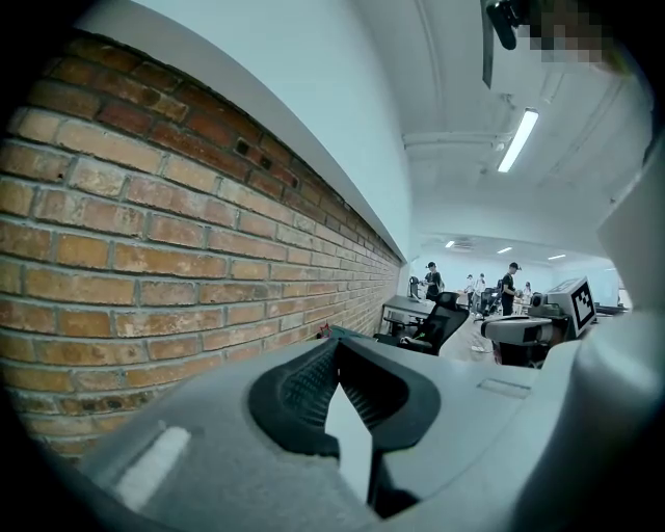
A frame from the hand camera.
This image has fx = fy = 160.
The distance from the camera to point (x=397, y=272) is 2.62 m.
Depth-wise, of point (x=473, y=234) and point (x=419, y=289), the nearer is point (x=473, y=234).
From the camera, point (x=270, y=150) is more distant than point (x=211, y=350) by 0.08 m.
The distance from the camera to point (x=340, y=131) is 0.39 m.
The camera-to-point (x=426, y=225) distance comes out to 2.64 m.
